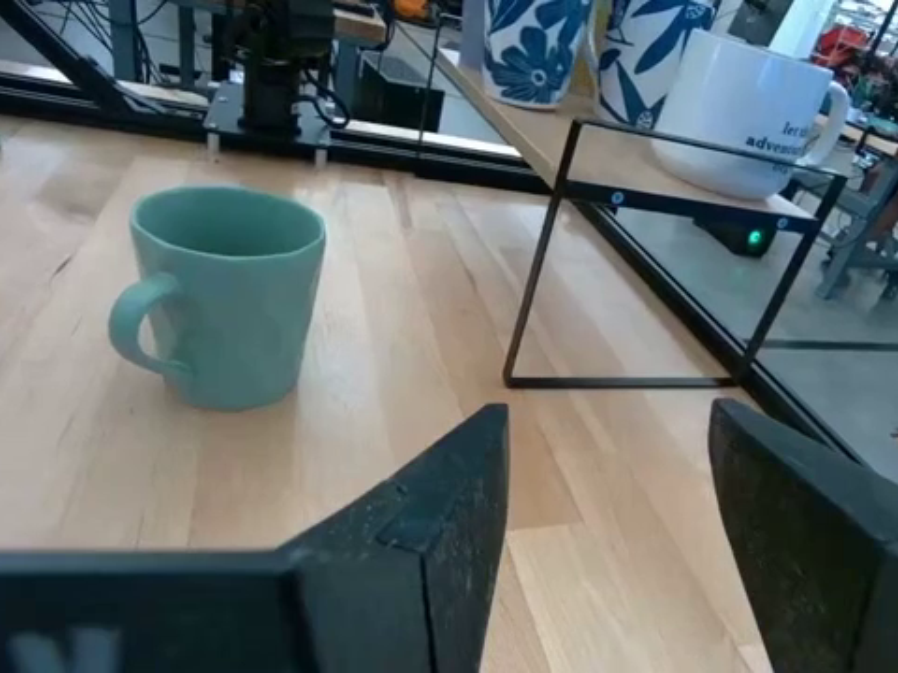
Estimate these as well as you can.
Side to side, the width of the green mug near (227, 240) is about 77 mm.
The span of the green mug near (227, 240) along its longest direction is 114 mm.
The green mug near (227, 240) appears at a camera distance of 324 mm.
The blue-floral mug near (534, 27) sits 457 mm from the camera.
